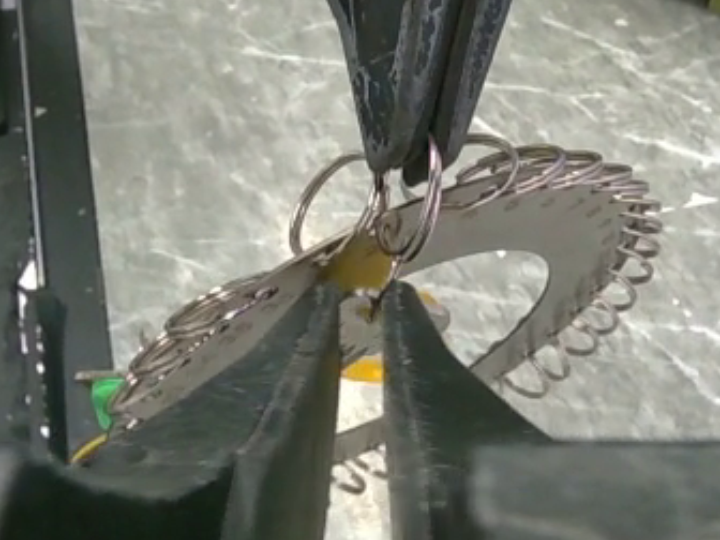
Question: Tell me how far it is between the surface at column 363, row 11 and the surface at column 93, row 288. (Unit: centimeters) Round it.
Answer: 42 centimeters

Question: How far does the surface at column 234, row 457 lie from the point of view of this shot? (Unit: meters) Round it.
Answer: 0.08 meters

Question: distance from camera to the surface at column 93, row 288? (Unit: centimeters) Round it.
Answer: 53 centimeters

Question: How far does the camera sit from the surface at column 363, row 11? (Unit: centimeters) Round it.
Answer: 14 centimeters

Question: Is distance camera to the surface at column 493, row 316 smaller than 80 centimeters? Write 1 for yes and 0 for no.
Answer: 1

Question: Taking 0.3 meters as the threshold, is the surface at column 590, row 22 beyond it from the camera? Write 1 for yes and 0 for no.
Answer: 1

